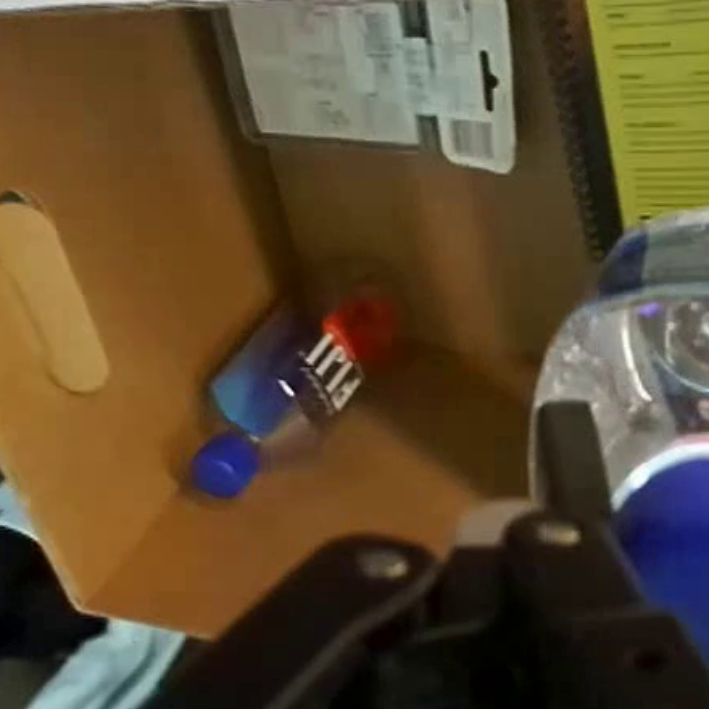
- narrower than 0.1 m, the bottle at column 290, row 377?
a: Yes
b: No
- a
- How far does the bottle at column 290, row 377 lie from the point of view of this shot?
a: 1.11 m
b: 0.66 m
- b
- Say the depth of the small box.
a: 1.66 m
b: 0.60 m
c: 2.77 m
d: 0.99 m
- b
